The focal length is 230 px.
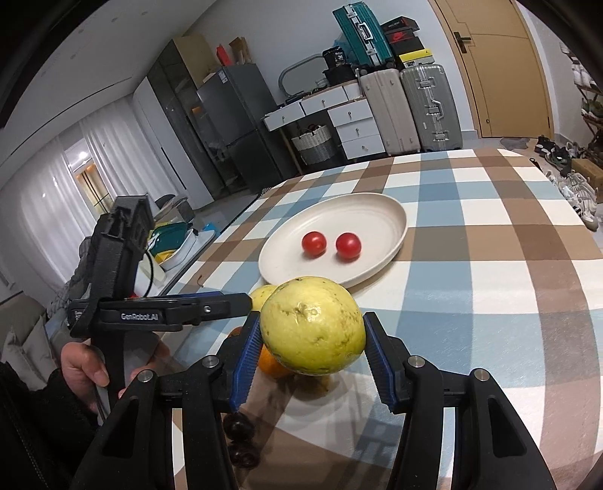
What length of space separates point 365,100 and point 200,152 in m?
2.144

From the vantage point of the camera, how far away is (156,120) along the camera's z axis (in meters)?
2.266

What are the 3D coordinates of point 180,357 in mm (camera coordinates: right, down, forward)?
(-173, 126, 249)

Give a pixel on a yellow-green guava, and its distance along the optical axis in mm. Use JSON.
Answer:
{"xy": [312, 326], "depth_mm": 92}

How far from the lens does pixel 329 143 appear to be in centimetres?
187.1

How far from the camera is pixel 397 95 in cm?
127.0

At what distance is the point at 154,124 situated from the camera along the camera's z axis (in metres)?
2.337

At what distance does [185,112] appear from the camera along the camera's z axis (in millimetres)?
2087

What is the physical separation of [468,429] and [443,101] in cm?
181.5

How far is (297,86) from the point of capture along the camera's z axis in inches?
72.03

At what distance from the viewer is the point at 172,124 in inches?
89.66

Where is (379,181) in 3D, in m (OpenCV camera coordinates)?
(0.129, -0.154, 0.416)

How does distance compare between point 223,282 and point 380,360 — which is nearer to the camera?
point 380,360

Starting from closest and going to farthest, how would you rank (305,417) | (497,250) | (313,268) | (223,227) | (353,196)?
(305,417) < (497,250) < (313,268) < (353,196) < (223,227)

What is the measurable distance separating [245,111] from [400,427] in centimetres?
236.2

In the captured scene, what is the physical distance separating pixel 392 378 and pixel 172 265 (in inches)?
35.33

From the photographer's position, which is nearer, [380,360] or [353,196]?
[380,360]

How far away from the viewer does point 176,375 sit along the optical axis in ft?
0.232
